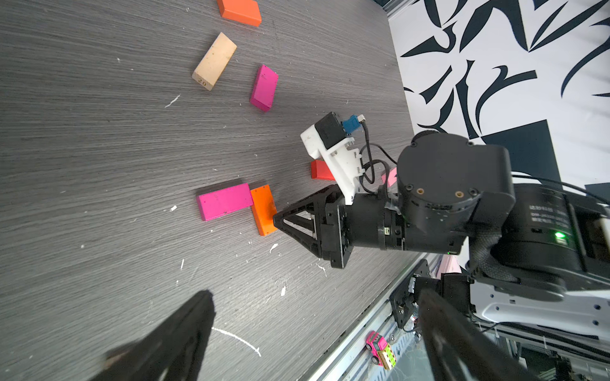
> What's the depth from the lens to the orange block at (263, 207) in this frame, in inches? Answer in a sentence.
The camera sees the orange block at (263, 207) at a depth of 11.3 in.
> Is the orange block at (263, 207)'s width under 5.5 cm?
Yes
